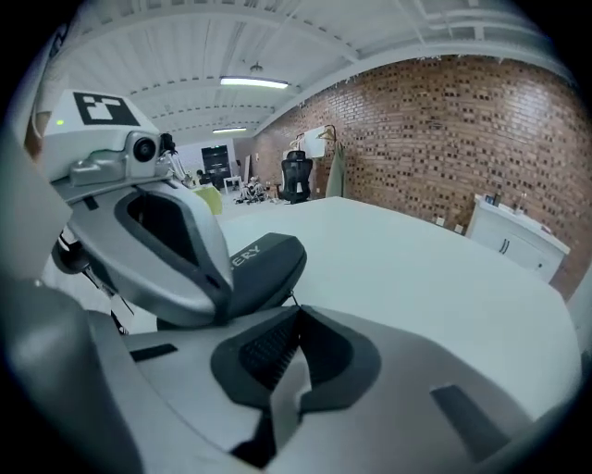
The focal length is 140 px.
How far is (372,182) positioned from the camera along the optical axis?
1.898 meters

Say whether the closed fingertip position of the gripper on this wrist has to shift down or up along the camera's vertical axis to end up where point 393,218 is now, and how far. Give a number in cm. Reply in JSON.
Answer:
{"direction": "up", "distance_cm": 10.3}

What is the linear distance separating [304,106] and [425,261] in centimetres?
366.5

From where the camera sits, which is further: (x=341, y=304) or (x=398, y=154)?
(x=398, y=154)

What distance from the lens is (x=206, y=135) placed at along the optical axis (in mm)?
4362

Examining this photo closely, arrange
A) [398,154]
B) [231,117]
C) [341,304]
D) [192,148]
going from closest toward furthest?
1. [341,304]
2. [398,154]
3. [231,117]
4. [192,148]

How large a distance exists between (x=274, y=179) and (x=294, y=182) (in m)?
2.959

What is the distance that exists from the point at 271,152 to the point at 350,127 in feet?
10.596

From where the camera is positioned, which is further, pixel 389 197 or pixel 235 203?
pixel 235 203

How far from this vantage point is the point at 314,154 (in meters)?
2.132

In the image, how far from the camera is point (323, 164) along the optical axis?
257.1 centimetres

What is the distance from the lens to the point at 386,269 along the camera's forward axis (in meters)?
0.179

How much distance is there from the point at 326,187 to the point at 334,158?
35.20 inches

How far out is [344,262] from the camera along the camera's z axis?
20.4 centimetres

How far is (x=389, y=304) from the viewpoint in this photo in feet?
0.430

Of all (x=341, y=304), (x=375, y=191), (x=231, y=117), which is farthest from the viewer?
(x=231, y=117)

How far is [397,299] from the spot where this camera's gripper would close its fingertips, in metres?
0.124

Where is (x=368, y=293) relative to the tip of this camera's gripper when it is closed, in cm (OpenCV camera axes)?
(9.0, 1.3, 4.3)

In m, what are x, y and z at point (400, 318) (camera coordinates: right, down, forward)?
(0.104, 0.083, 0.112)

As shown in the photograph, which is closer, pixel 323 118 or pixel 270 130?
pixel 323 118

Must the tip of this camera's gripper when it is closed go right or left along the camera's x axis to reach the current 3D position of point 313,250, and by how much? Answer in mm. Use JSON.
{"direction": "right", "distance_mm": 32}

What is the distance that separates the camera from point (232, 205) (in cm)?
402.0

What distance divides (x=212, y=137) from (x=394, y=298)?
7301mm

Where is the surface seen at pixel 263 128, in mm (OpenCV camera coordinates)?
(-1313, -4027, 4318)

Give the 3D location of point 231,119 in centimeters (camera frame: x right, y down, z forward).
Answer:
(-237.4, -416.2, 381.5)

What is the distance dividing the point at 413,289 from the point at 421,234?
18.3 centimetres

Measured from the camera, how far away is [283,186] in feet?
7.532
